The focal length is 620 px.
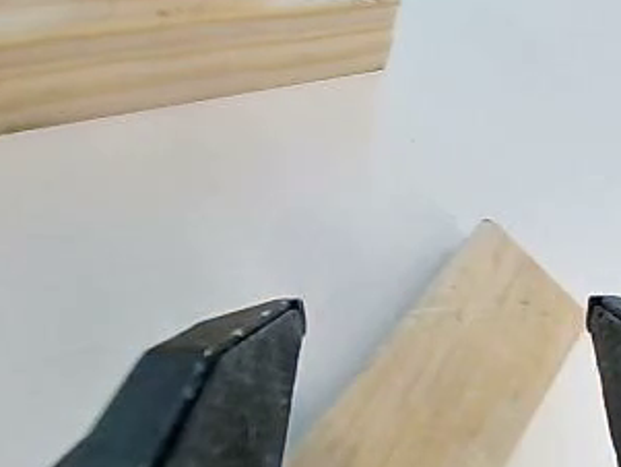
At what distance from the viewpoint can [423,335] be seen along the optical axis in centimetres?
12.9

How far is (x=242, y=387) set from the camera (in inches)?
3.16

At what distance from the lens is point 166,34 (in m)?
0.17

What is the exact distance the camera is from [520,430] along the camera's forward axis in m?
0.12

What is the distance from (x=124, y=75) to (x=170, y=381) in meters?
0.11

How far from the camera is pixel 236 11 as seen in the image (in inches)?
6.67

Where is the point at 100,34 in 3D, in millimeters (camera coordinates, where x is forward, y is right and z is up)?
(158, -45, 44)

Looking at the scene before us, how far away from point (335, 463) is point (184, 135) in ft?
0.33

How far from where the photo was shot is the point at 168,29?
0.16 metres

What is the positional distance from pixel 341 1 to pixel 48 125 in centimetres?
8.0

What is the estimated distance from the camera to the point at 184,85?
0.18 meters

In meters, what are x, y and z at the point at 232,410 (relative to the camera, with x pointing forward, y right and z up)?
(0.077, -0.009, -0.021)

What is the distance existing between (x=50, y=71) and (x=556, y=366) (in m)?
0.13

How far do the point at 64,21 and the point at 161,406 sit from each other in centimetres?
11.3

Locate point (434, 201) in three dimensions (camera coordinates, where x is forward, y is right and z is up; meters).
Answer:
(0.177, 0.035, 0.009)

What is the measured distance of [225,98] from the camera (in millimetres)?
186

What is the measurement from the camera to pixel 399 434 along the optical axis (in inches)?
4.56
